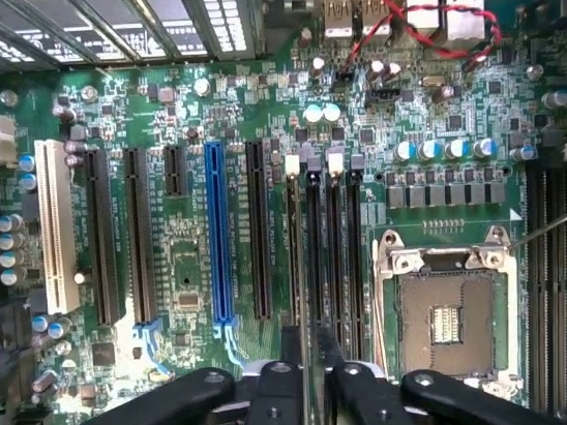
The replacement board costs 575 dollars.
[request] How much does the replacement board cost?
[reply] 575 dollars
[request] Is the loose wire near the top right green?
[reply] No, it's red.
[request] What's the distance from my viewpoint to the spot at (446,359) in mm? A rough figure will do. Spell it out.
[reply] Two hundred thirteen millimetres.
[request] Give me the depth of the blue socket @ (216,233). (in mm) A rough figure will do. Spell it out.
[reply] Two hundred three millimetres.
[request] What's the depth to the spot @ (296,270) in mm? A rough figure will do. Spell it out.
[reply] Two hundred nine millimetres.
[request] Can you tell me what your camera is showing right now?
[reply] Your black gripper reaches over a green computer motherboard with a blue slot, a white slot, several black slots and a square processor socket.
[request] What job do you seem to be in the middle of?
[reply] Working at a motherboard's memory slots
